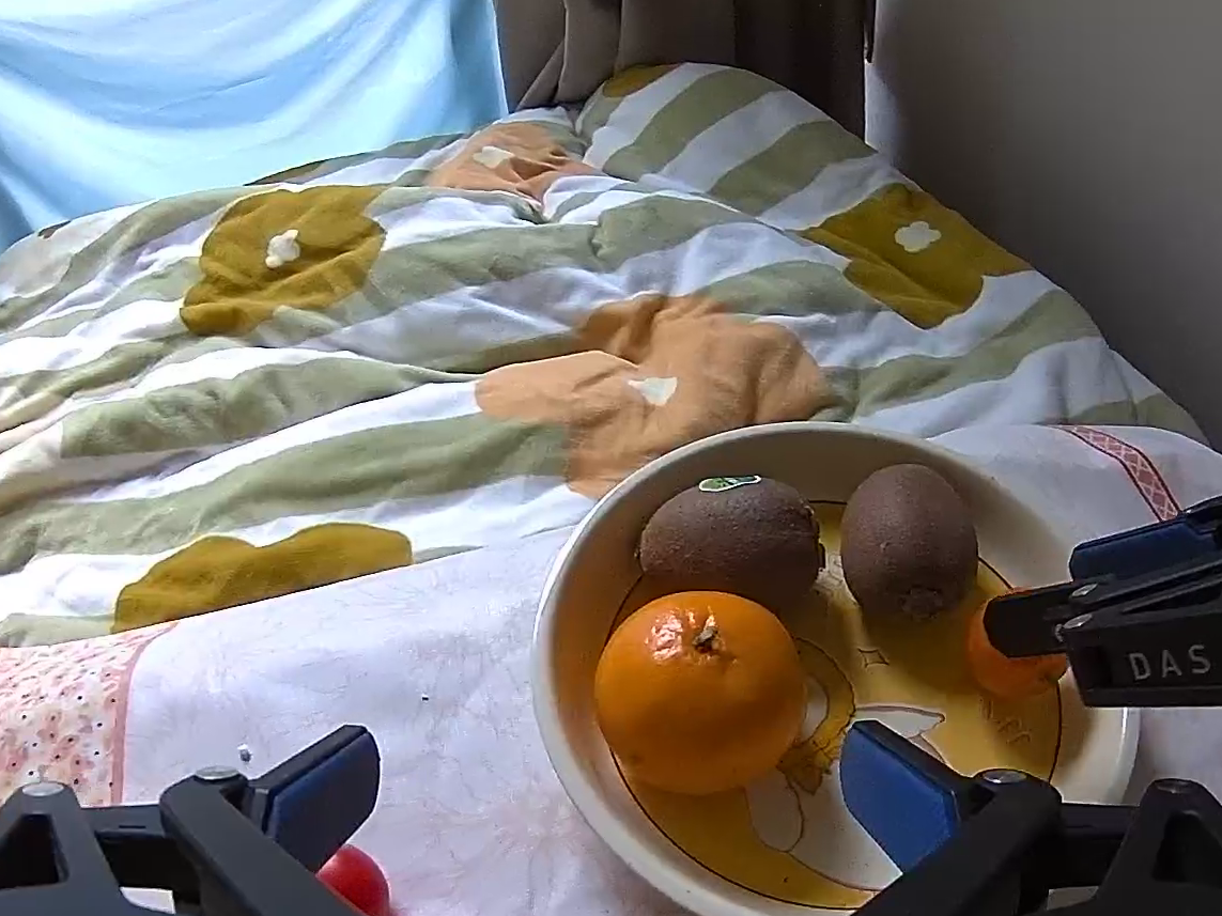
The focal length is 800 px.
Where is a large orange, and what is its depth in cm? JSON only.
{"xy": [701, 682], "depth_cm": 21.0}
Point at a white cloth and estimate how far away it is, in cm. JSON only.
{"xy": [488, 856], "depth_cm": 23.6}
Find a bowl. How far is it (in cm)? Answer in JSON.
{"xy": [772, 860], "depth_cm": 22.3}
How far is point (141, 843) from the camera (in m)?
0.085
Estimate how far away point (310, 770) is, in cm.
12.1
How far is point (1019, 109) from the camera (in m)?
0.861
